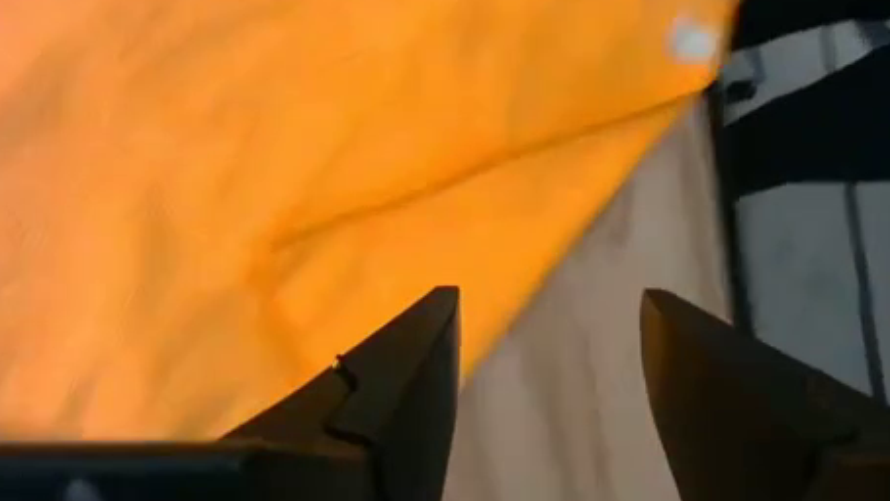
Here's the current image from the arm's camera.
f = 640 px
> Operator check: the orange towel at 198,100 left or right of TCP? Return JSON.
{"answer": "left"}
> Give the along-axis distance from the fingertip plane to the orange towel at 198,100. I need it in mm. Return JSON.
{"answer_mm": 107}
